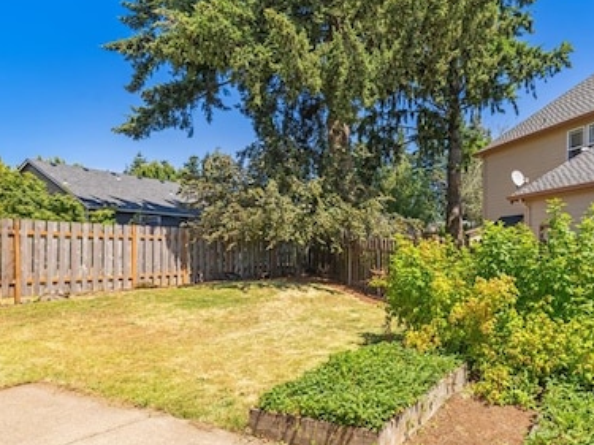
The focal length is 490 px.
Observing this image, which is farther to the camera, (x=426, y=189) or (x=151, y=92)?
(x=426, y=189)

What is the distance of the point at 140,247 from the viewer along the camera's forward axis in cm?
1323

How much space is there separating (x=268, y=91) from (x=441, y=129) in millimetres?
7778

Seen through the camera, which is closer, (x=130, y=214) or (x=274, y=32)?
(x=274, y=32)

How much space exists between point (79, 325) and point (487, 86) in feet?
53.2

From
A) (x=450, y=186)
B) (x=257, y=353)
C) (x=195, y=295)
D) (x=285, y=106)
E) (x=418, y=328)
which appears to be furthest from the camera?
(x=450, y=186)

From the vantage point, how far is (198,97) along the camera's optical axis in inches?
700

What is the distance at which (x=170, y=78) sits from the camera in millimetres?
17410

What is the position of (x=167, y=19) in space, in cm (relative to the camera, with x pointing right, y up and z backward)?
(-358, 572, -1473)

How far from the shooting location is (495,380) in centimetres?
440

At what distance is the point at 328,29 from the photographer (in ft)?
49.5

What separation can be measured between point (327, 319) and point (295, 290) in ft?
10.4

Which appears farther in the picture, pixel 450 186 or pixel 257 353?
pixel 450 186

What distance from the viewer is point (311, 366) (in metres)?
5.86

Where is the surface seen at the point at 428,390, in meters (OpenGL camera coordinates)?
(1.11, -1.42, -3.96)

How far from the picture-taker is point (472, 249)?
6.02 meters

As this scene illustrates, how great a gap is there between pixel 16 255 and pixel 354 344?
7835mm

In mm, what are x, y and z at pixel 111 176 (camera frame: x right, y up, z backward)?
(-11872, 2938, -34133)

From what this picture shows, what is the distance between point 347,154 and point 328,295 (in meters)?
4.85

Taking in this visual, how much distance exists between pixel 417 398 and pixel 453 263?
7.90ft

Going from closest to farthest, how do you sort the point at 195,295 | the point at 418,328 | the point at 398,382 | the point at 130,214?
the point at 398,382 → the point at 418,328 → the point at 195,295 → the point at 130,214

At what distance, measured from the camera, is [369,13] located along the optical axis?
1353 cm

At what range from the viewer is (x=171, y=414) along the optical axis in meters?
4.52
